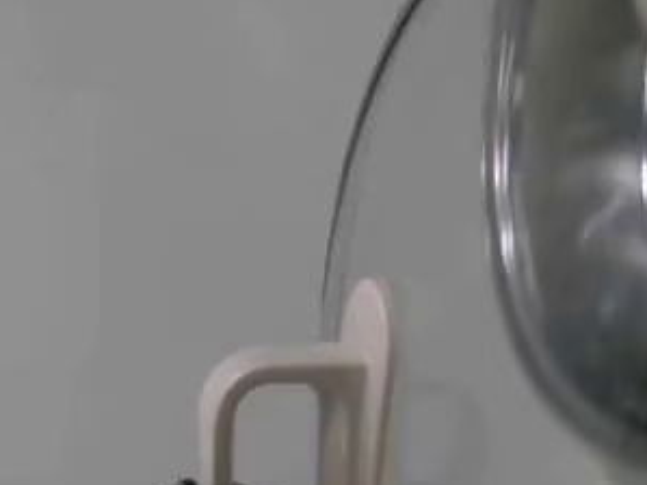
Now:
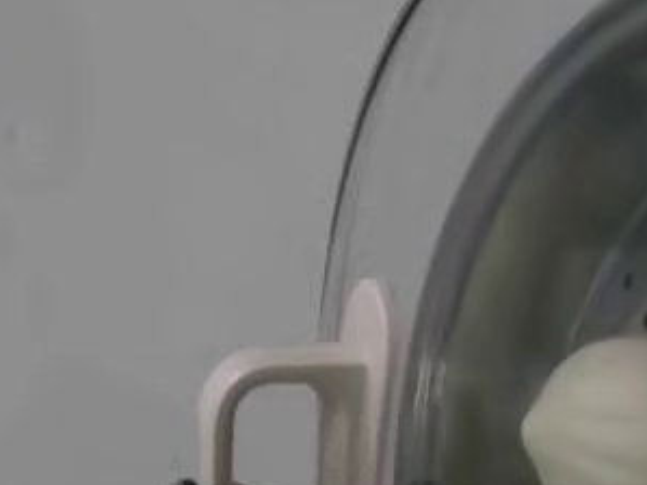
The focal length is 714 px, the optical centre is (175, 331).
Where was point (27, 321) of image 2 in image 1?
[113, 57]
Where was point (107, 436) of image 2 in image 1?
[194, 170]
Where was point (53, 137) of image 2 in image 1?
out of view
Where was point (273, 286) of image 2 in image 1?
[357, 6]
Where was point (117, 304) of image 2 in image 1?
[201, 34]
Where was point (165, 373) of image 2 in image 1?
[249, 103]
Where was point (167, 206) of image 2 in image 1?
out of view
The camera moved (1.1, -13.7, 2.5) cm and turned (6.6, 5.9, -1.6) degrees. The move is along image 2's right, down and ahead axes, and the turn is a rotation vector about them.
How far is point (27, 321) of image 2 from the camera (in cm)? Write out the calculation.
In image 1: (113, 57)
Lens distortion: small
Corrected for the turn = (113, 57) rotated by (-6.6, -5.9, 1.6) degrees = (48, 142)
Parallax in y = 142 - 321 = -179 px
Pixels from centre = 142 - 331 = -189 px
Depth = (focal length × move down - pixels from centre × move ahead) / parallax = (714 × (-13.7) - (-189) × 2.5) / (-179) = (-9781.8 - (-472.5)) / (-179) = -9309.3 / (-179) = 52.0 cm
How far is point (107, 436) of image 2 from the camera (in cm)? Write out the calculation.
In image 1: (194, 170)
Lens distortion: small
Corrected for the turn = (194, 170) rotated by (-6.6, -5.9, 1.6) degrees = (124, 254)
Parallax in y = 254 - 436 = -182 px
Pixels from centre = 254 - 331 = -77 px
Depth = (focal length × move down - pixels from centre × move ahead) / parallax = (714 × (-13.7) - (-77) × 2.5) / (-182) = (-9781.8 - (-192.5)) / (-182) = -9589.3 / (-182) = 52.7 cm
